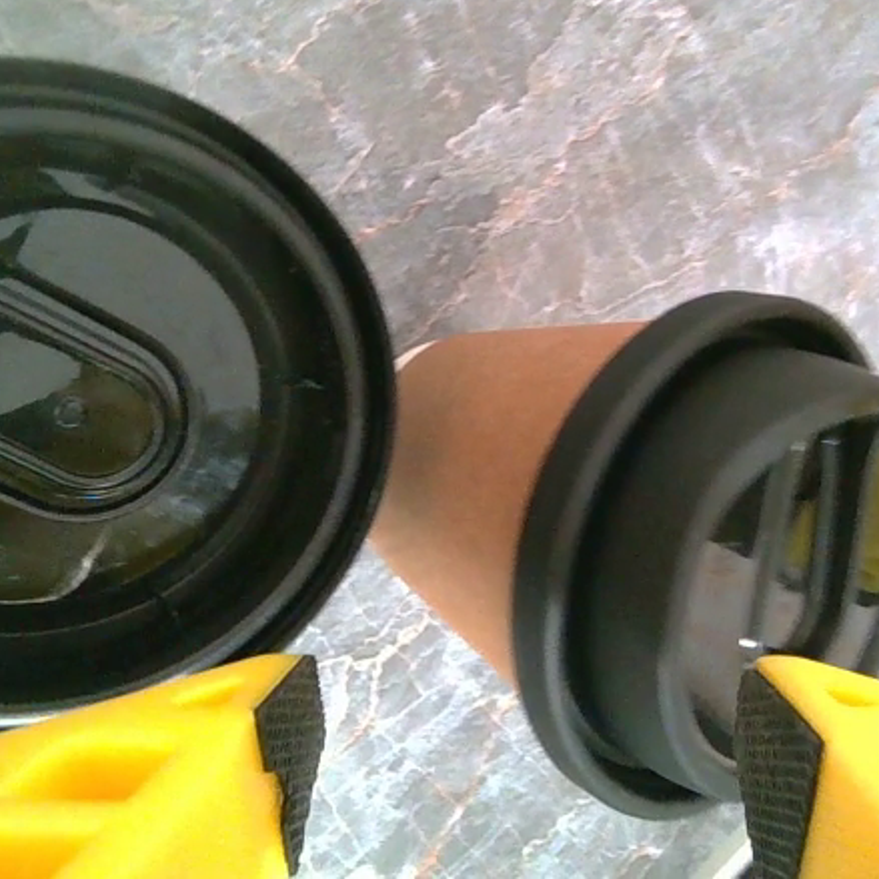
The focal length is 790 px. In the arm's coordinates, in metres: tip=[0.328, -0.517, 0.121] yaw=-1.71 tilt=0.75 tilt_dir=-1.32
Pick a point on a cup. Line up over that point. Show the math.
Cup: at (491, 461)
Where the gripper would land: (347, 578)
Error right in the image ≈ 0.020 m
Error up in the image ≈ 0.019 m
Image right, in the arm's axes = (cos(yaw), sin(yaw)) = (cos(-1.71), sin(-1.71)) = (-0.139, -0.990)
Image up, in the arm's axes = (-sin(yaw), cos(yaw)) = (0.990, -0.139)
Move = error right · image right + error up · image up = 0.020 · (-0.139, -0.990) + 0.019 · (0.990, -0.139) = (0.016, -0.022) m
Goal = tip + move = (0.328, -0.517) + (0.016, -0.022) = (0.344, -0.539) m
Distance to move = √(0.016² + (-0.022)²) = 0.027 m
Lined up already (within 0.02 m)? 0.027 ≥ 0.02, so no
